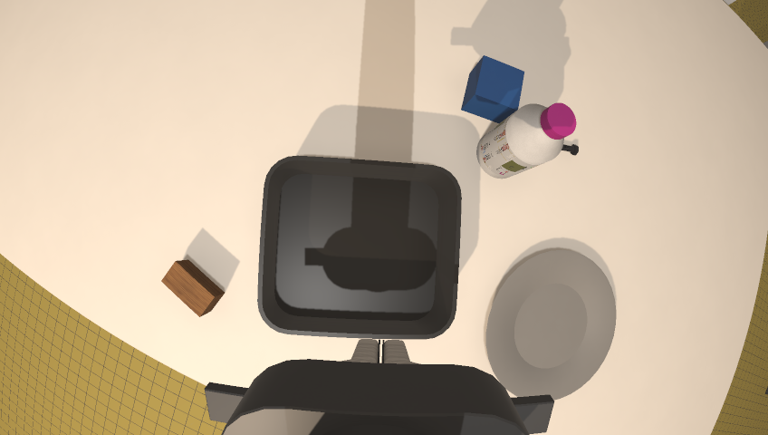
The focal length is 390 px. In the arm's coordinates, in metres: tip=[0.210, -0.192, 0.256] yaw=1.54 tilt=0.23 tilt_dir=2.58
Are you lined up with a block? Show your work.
Block: at (192, 286)
Going straight down, the gripper lands at: (356, 294)
Offset right in the image: about -0.169 m
Offset up in the image: about 0.002 m
Image right, in the arm's axes = (cos(yaw), sin(yaw)) = (cos(1.54), sin(1.54)) = (0.031, 1.000)
Image up, in the arm's axes = (-sin(yaw), cos(yaw)) = (-1.000, 0.031)
Move = offset right * image right + offset up * image up = -0.169 * (0.031, 1.000) + 0.002 * (-1.000, 0.031) = (-0.007, -0.169) m
Goal = tip + move = (0.210, -0.192) + (-0.007, -0.169) = (0.203, -0.361) m
Length of the move = sqrt((-0.007)^2 + (-0.169)^2) = 0.169 m
Lined up (within 0.02 m)? 0.169 >= 0.02, so no
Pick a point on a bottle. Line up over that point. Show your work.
Bottle: at (525, 140)
Going straight down, the gripper lands at: (356, 294)
Offset right in the image: about 0.139 m
Offset up in the image: about 0.152 m
Image right, in the arm's axes = (cos(yaw), sin(yaw)) = (cos(1.54), sin(1.54)) = (0.031, 1.000)
Image up, in the arm's axes = (-sin(yaw), cos(yaw)) = (-1.000, 0.031)
Move = offset right * image right + offset up * image up = 0.139 * (0.031, 1.000) + 0.152 * (-1.000, 0.031) = (-0.148, 0.144) m
Goal = tip + move = (0.210, -0.192) + (-0.148, 0.144) = (0.062, -0.048) m
Length of the move = sqrt((-0.148)^2 + 0.144^2) = 0.206 m
Lined up already (within 0.02 m)? 0.206 >= 0.02, so no
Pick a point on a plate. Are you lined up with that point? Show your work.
Plate: at (551, 325)
Going straight down, the gripper lands at: (356, 294)
Offset right in the image: about 0.234 m
Offset up in the image: about -0.038 m
Image right, in the arm's axes = (cos(yaw), sin(yaw)) = (cos(1.54), sin(1.54)) = (0.031, 1.000)
Image up, in the arm's axes = (-sin(yaw), cos(yaw)) = (-1.000, 0.031)
Move = offset right * image right + offset up * image up = 0.234 * (0.031, 1.000) + (-0.038) * (-1.000, 0.031) = (0.045, 0.233) m
Goal = tip + move = (0.210, -0.192) + (0.045, 0.233) = (0.255, 0.041) m
Length of the move = sqrt(0.045^2 + 0.233^2) = 0.237 m
Lined up (within 0.02 m)? 0.237 >= 0.02, so no
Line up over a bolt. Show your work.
Bolt: at (571, 149)
Going straight down, the gripper lands at: (356, 294)
Offset right in the image: about 0.256 m
Offset up in the image: about 0.180 m
Image right, in the arm's axes = (cos(yaw), sin(yaw)) = (cos(1.54), sin(1.54)) = (0.031, 1.000)
Image up, in the arm's axes = (-sin(yaw), cos(yaw)) = (-1.000, 0.031)
Move = offset right * image right + offset up * image up = 0.256 * (0.031, 1.000) + 0.180 * (-1.000, 0.031) = (-0.172, 0.262) m
Goal = tip + move = (0.210, -0.192) + (-0.172, 0.262) = (0.038, 0.070) m
Length of the move = sqrt((-0.172)^2 + 0.262^2) = 0.313 m
Lined up already (within 0.02 m)? 0.313 >= 0.02, so no
